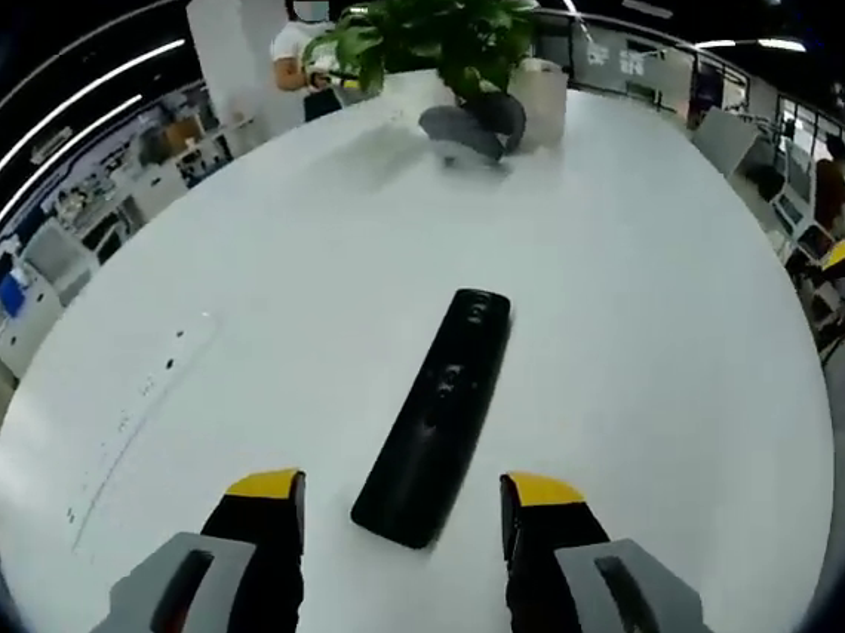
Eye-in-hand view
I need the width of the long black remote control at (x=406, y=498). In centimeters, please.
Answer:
4.2 cm
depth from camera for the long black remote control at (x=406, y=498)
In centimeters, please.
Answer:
12.6 cm
